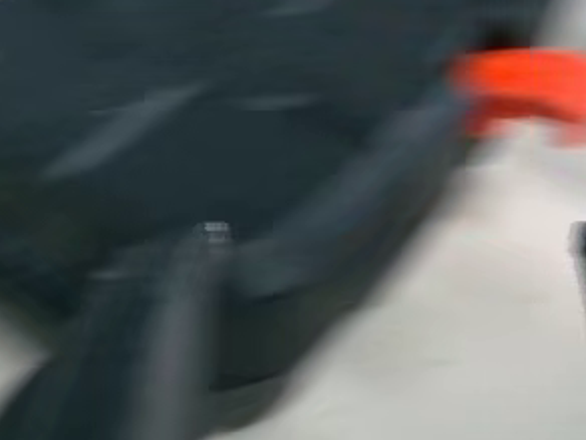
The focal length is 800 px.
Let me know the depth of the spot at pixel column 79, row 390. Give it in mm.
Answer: 69 mm
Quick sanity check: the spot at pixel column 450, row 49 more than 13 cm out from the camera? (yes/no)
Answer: yes
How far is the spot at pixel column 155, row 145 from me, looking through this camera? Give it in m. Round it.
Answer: 0.18 m
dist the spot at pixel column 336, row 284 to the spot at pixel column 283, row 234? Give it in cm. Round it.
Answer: 2 cm
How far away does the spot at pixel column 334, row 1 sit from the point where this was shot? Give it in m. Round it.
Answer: 0.22 m
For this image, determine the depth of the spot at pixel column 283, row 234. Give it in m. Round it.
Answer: 0.17 m
